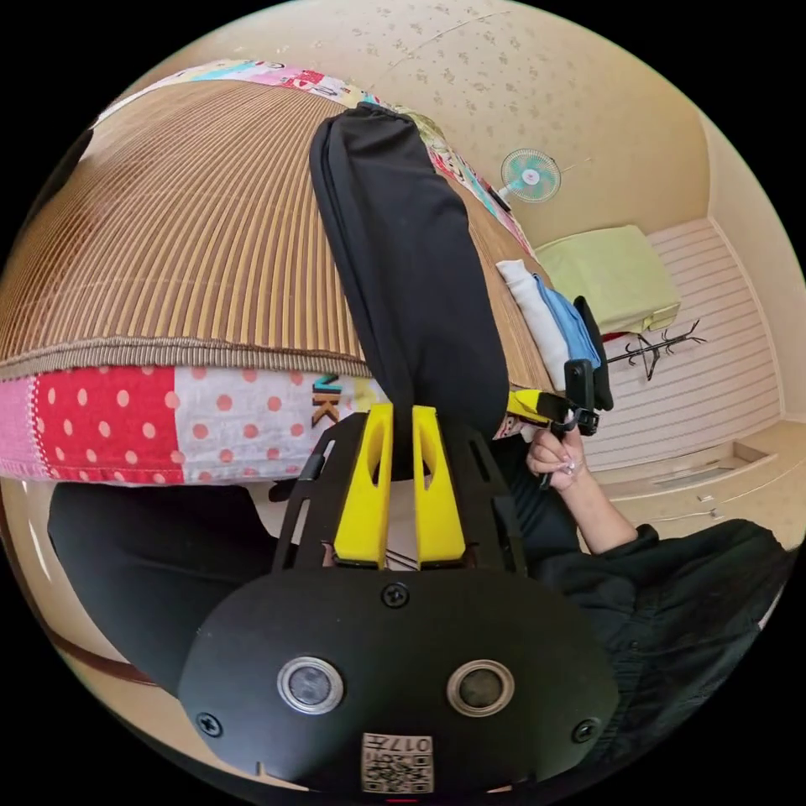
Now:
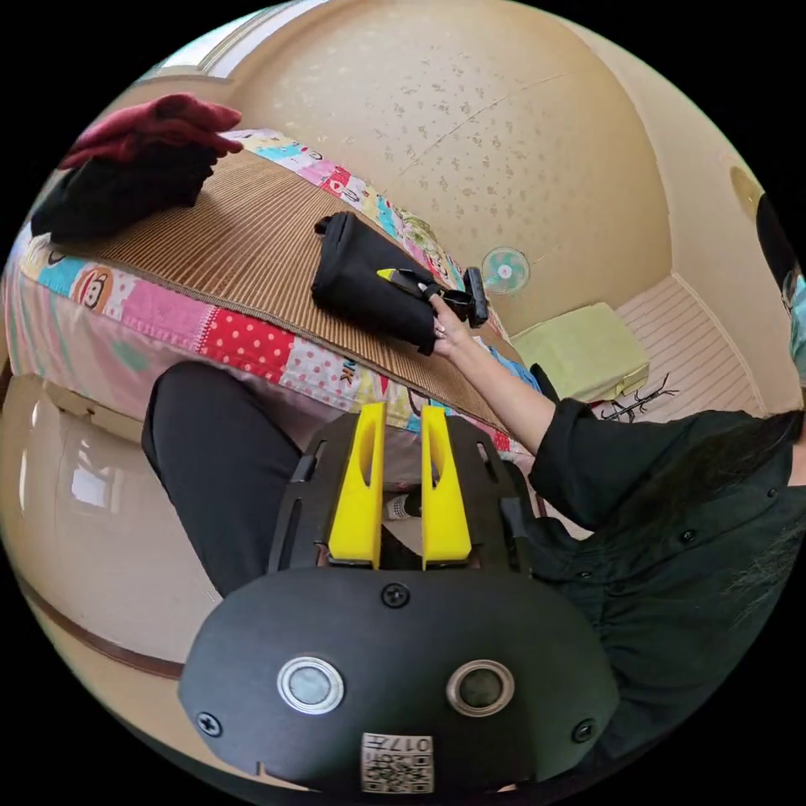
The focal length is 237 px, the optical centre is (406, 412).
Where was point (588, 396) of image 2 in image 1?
[615, 326]
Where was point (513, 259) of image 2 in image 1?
[540, 163]
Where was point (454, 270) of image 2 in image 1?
[468, 173]
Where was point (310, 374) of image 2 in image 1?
[235, 440]
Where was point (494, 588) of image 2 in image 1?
on the gripper
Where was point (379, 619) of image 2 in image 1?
on the gripper
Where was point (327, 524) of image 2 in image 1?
on the gripper
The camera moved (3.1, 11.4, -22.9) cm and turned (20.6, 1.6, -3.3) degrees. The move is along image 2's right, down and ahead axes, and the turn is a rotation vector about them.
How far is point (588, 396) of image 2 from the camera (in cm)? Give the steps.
Same point in image 1: (615, 326)
Lens distortion: too large to triangulate
Estimated depth ≈ 217.4 cm
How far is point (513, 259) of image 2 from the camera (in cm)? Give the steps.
Same point in image 1: (540, 163)
Lens distortion: too large to triangulate
Estimated depth ≈ 151.4 cm
